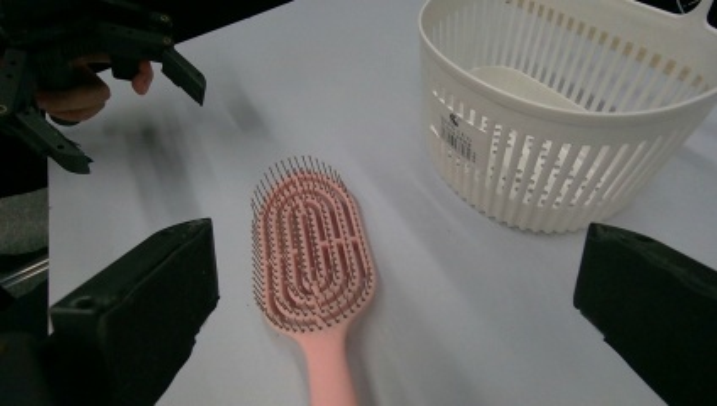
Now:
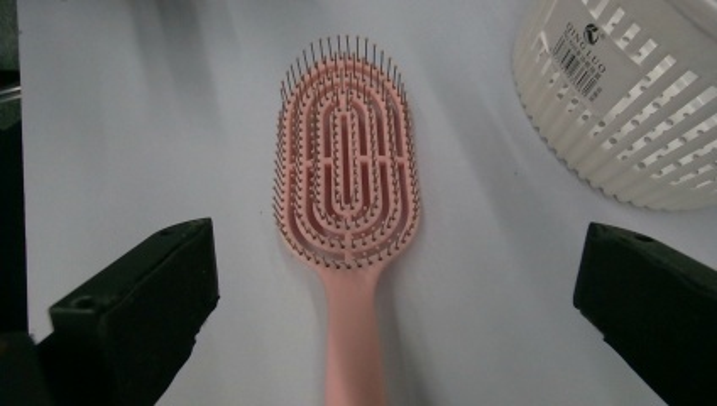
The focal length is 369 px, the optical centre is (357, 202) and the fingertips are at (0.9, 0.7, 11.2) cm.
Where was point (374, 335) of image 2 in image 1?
[349, 380]
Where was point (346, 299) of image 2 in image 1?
[321, 354]
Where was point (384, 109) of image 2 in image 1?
[334, 203]
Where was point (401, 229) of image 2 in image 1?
[361, 291]
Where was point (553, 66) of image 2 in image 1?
[446, 146]
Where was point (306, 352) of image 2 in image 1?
out of view
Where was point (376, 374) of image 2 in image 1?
out of view
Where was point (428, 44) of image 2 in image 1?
[362, 152]
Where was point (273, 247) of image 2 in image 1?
[260, 332]
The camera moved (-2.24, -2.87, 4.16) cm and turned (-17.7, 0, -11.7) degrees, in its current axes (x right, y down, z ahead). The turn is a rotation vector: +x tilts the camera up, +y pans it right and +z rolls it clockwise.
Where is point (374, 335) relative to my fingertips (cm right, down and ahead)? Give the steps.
Match in image 1: (349, 380)
Lens distortion: small
Corrected for the turn = (349, 380) rotated by (17.7, 0, 11.7) degrees = (328, 250)
Parallax in y = 250 - 335 = -85 px
Pixels from centre = 250 - 202 = 48 px
Depth = (focal length * move down - pixels from centre * move ahead) / parallax = (369 * (-2.87) - 48 * 4.16) / (-85) = (-1059.03 - 199.68) / (-85) = -1258.71 / (-85) = 14.8 cm
Right of the camera = (x - centre x) * depth / focal length = (374 - 357) * 14.8 / 369 = 0.7 cm
Down from the camera = (y - centre y) * depth / focal length = (335 - 202) * 14.8 / 369 = 5.3 cm
Offset = (right, down, depth) - fingertips = (0.7, 5.3, 14.8) - (0.9, 0.7, 11.2) = (-0.2, 4.6, 3.6) cm
Is that point where the fingertips would close? no
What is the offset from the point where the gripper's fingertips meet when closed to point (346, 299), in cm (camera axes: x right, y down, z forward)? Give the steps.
Match in image 1: (321, 354)
Lens distortion: small
Corrected for the turn = (321, 354) rotated by (17.7, 0, 11.7) degrees = (307, 224)
Parallax in y = 224 - 299 = -75 px
Pixels from centre = 224 - 202 = 22 px
Depth = (focal length * move down - pixels from centre * move ahead) / parallax = (369 * (-2.87) - 22 * 4.16) / (-75) = (-1059.03 - 91.52) / (-75) = -1150.55 / (-75) = 15.3 cm
Right of the camera = (x - centre x) * depth / focal length = (346 - 357) * 15.3 / 369 = -0.5 cm
Down from the camera = (y - centre y) * depth / focal length = (299 - 202) * 15.3 / 369 = 4.0 cm
Offset = (right, down, depth) - fingertips = (-0.5, 4.0, 15.3) - (0.9, 0.7, 11.2) = (-1.4, 3.3, 4.1) cm
Is that point where the fingertips would close? no
